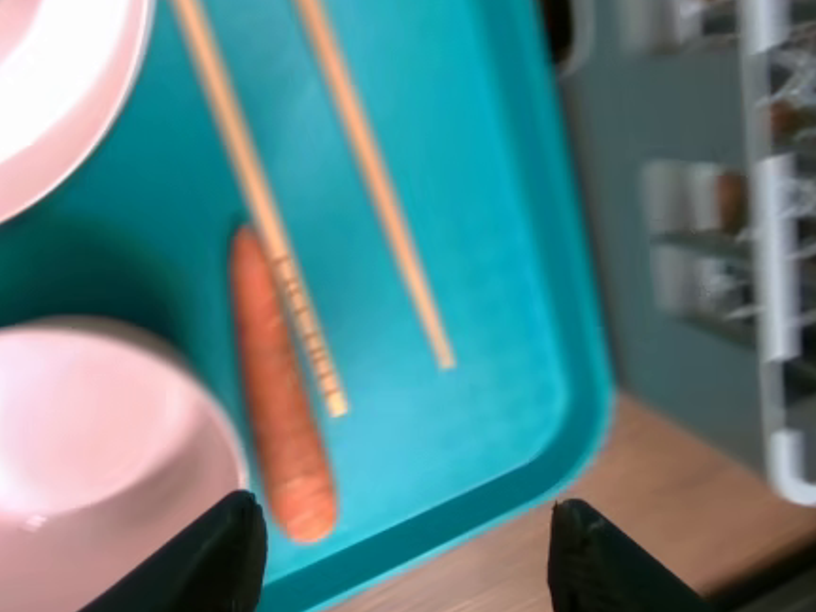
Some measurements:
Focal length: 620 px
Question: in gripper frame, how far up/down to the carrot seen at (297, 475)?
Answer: The gripper should go 9.2 cm down.

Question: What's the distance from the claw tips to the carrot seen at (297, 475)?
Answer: About 15.3 cm from the carrot.

